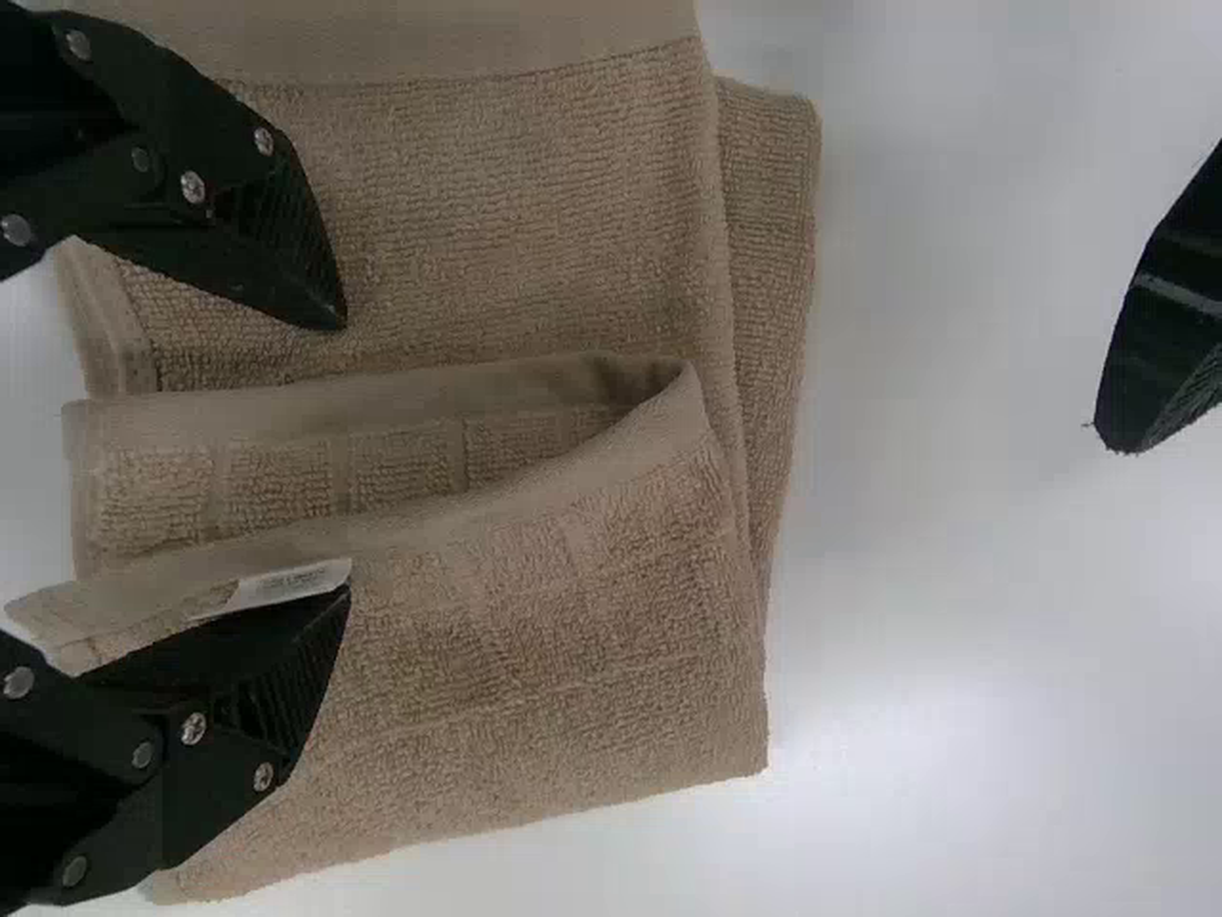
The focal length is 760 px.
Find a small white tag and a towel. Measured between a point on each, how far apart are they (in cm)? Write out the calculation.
Small white tag: pixel (308, 581), depth ~ 15.9 cm
Towel: pixel (541, 434), depth ~ 21.0 cm
Offset across the image ~ 5.5 cm
Depth offset = 21.0 - 15.9 = 5.1 cm
Distance = sqrt(offset across the image**2 + depth offset**2) = sqrt(5.5**2 + 5.1**2) = 7.5 cm
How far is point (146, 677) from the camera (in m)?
0.121
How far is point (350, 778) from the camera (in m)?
0.196
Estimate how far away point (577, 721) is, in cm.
21.2
